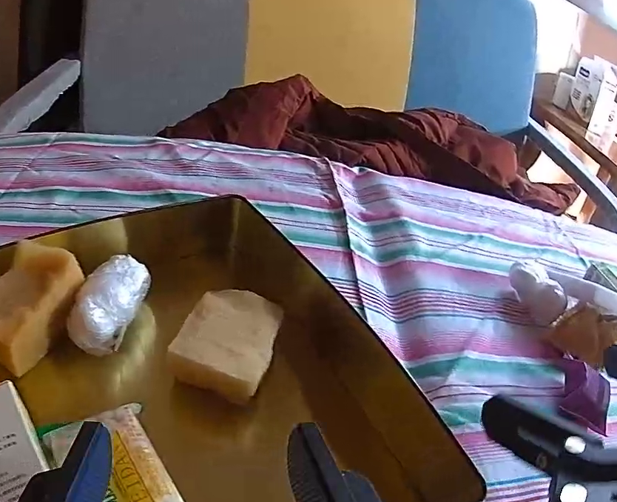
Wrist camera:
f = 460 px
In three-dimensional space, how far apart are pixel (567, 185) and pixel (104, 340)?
88 cm.
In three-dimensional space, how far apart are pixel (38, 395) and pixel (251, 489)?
14 cm.
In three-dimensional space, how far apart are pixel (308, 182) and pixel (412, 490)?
34 cm.
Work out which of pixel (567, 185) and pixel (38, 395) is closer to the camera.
Pixel (38, 395).
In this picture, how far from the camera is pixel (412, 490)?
23 cm.
